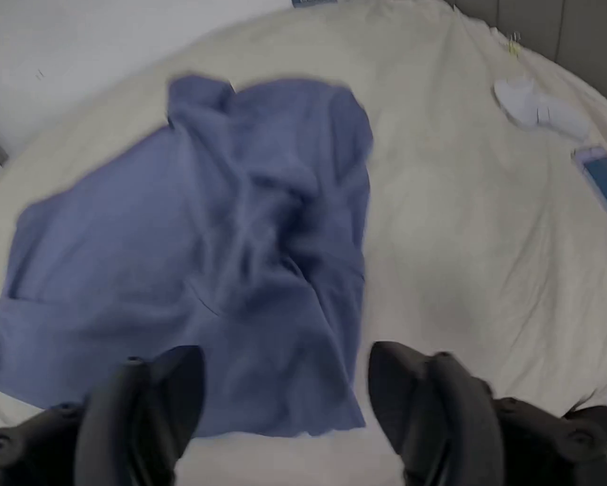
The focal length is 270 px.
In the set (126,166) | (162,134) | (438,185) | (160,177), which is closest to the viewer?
(438,185)

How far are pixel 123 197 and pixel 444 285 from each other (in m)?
0.38

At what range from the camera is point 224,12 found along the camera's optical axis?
0.75 meters

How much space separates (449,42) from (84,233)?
0.64 m

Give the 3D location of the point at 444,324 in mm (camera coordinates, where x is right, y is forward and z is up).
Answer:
(94, 158, -54)

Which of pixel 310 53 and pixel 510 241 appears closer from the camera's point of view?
pixel 510 241

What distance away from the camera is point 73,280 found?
251 millimetres

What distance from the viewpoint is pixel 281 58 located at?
1.327 feet

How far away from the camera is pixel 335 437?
0.14m

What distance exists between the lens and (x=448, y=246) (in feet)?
0.60

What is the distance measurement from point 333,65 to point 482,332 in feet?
1.26

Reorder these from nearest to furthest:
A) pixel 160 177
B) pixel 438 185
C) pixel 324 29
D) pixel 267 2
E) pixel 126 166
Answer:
pixel 438 185
pixel 160 177
pixel 126 166
pixel 324 29
pixel 267 2

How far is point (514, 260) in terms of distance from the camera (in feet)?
0.53

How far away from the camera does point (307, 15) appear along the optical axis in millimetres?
580

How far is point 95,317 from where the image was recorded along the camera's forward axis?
204mm

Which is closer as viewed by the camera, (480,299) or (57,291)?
(480,299)

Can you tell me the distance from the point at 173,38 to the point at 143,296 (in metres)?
1.11

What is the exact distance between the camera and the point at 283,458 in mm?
137

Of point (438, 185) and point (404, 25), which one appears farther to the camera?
point (404, 25)

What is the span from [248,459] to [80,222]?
38.0 cm

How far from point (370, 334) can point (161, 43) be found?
1.24m

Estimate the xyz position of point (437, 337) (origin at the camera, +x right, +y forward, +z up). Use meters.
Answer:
(0.088, 0.155, -0.062)

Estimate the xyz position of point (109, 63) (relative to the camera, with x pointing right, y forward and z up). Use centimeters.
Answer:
(-84.0, 77.8, 77.3)
